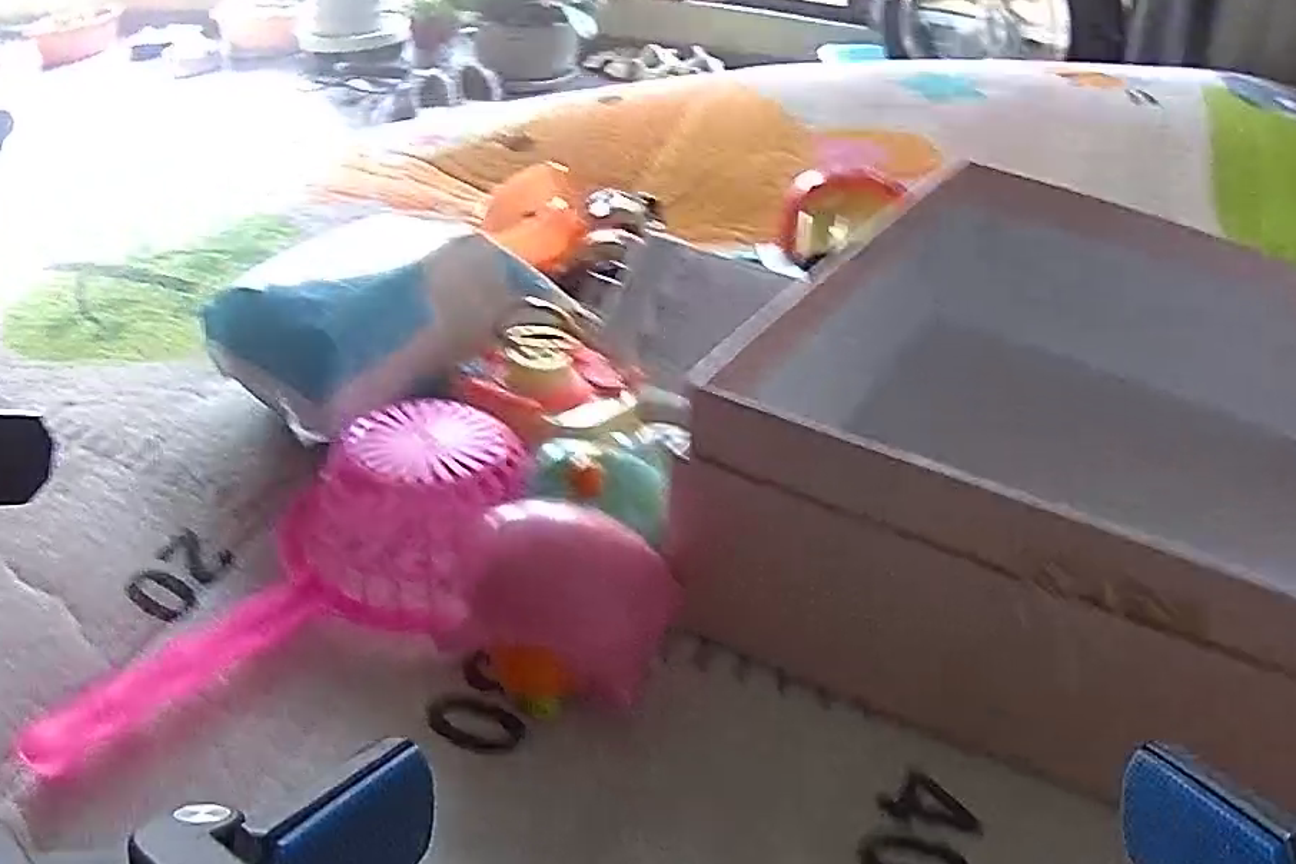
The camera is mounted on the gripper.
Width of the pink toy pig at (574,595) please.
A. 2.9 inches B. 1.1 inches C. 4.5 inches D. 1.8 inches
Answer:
D
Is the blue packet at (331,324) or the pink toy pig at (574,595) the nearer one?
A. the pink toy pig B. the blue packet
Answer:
A
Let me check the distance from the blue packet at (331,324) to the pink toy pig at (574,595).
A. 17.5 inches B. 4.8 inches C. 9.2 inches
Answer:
B
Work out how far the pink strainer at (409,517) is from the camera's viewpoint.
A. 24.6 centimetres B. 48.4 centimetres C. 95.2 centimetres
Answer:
A
